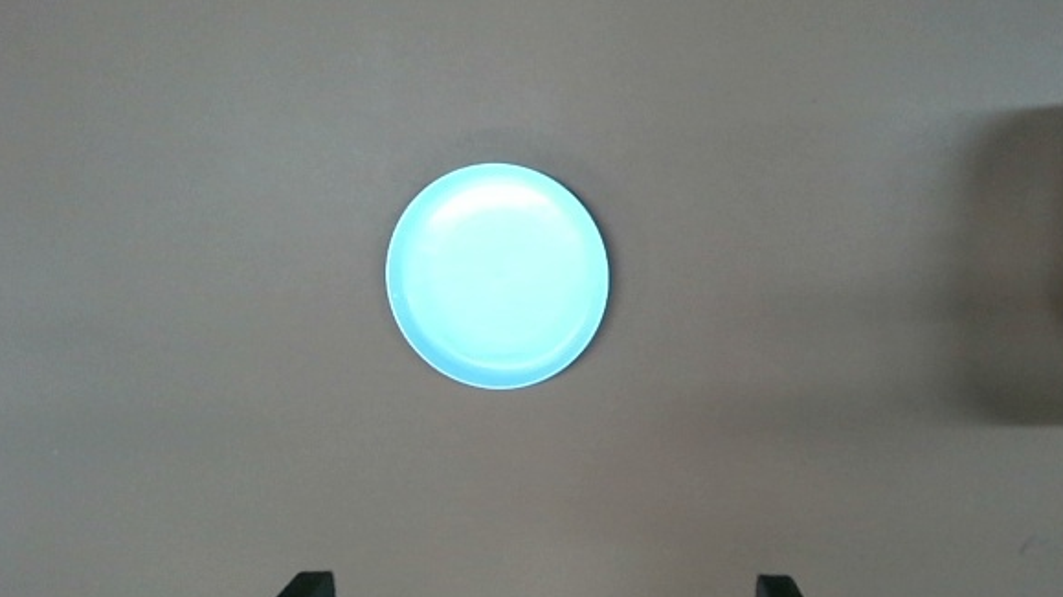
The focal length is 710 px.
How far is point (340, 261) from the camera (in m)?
0.611
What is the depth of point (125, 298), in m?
0.630
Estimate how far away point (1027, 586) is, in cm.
62.0
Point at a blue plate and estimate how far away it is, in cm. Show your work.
Location: (496, 274)
Opposite edges: (497, 164), (497, 388)
Apparent size = 388 - 164 = 224 px
Real size ≈ 18.6 cm
Depth = focal length · real size / apparent size = 710 · 18.6 / 224 = 59.0 cm
